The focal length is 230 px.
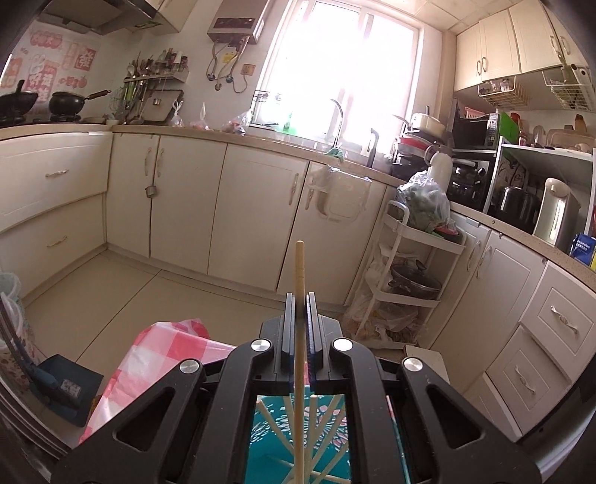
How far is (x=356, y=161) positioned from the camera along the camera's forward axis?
1440 mm

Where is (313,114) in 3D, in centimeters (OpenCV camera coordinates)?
(12.0, -87.1, 140.0)

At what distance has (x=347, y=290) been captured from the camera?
3.760 ft

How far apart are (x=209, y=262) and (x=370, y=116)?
4.691 feet

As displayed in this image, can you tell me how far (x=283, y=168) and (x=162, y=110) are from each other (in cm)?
103.9

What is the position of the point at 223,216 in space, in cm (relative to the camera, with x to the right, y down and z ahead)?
(-33.6, -11.5, 102.0)

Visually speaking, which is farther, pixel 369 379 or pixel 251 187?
pixel 251 187

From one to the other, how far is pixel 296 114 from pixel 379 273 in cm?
118.0

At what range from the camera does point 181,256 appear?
43.24 inches

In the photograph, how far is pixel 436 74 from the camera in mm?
1164

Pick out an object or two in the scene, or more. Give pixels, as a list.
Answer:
- teal basket (272, 439)

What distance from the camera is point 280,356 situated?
0.255 ft

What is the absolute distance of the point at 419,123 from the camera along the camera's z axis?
1151mm

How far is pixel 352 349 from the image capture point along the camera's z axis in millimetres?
76

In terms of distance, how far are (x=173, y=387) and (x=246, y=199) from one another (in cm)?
98.6

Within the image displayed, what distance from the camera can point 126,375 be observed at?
0.21 meters

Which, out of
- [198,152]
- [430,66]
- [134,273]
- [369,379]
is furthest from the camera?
[430,66]

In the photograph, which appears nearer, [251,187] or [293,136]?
[251,187]
